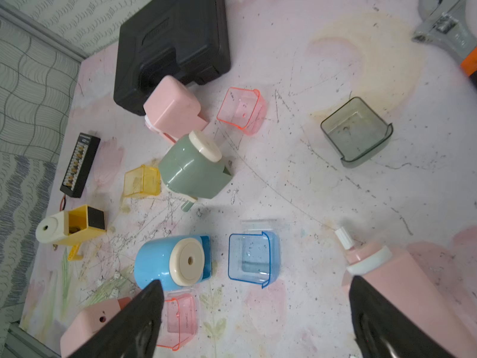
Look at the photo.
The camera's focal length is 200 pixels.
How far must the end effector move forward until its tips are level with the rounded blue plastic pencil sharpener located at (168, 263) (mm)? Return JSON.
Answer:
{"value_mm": 91}
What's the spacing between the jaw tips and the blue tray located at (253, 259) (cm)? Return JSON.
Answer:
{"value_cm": 17.5}
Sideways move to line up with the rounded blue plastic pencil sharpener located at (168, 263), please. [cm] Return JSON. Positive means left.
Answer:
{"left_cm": 9.4}
